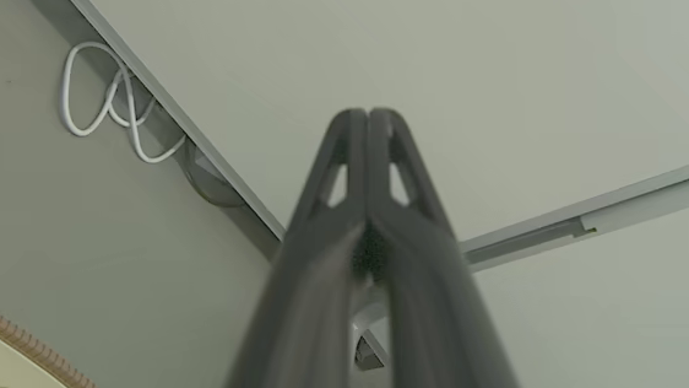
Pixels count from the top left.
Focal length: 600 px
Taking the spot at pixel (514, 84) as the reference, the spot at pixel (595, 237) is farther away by 17.0cm.
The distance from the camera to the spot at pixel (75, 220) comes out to 73.4cm.
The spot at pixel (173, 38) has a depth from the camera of 76.2cm.
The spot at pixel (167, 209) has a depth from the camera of 87.5cm.
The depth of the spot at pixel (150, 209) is 84.5cm.
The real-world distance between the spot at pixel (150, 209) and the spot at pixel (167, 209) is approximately 3.4cm.
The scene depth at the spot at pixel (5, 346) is 45.7cm.
